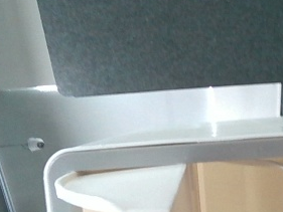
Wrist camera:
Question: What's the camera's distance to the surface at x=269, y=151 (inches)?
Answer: 7.9 inches

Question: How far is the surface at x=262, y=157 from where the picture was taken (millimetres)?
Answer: 201 millimetres

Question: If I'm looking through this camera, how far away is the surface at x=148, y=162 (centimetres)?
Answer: 20.9 centimetres

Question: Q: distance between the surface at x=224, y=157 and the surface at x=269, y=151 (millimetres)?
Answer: 24 millimetres

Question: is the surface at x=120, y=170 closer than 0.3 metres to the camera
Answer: Yes

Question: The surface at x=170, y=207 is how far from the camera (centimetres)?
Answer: 12.0 centimetres

